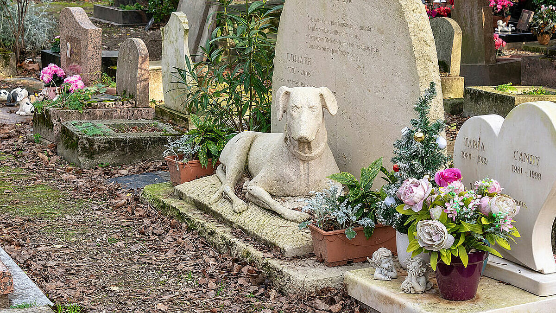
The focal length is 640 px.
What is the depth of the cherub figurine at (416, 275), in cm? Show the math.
Endpoints: (416, 257), (416, 293)
True span ≈ 20.5 cm
Span in the image = 293 - 257 = 36 px
Distance = focal length · true span / span in the image = 640 · 20.5 / 36 = 364.4 cm
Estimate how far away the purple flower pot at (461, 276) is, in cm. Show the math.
Endpoints: (435, 270), (482, 270)
True span ≈ 25.0 cm
Span in the image = 482 - 435 = 47 px
Distance = focal length · true span / span in the image = 640 · 25.0 / 47 = 340.4 cm
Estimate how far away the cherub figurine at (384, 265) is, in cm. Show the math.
Endpoints: (379, 248), (389, 280)
True span ≈ 20.2 cm
Span in the image = √((389 - 379)² + (280 - 248)²) = 34 px
Distance = focal length · true span / span in the image = 640 · 20.2 / 34 = 380.2 cm
